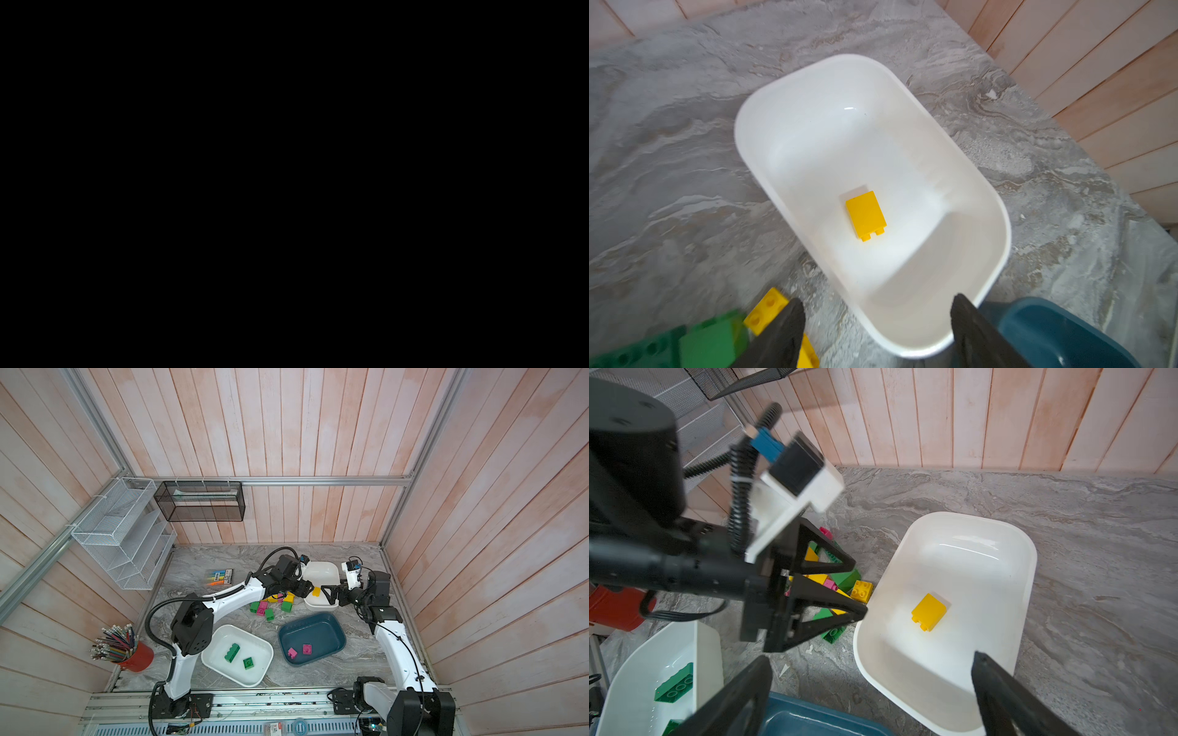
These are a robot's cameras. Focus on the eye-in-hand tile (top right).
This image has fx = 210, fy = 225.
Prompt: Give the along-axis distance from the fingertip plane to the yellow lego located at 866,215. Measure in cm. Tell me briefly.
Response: Around 11.9cm forward.

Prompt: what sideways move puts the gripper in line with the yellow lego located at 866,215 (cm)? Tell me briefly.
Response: From here, 0.9cm to the left.

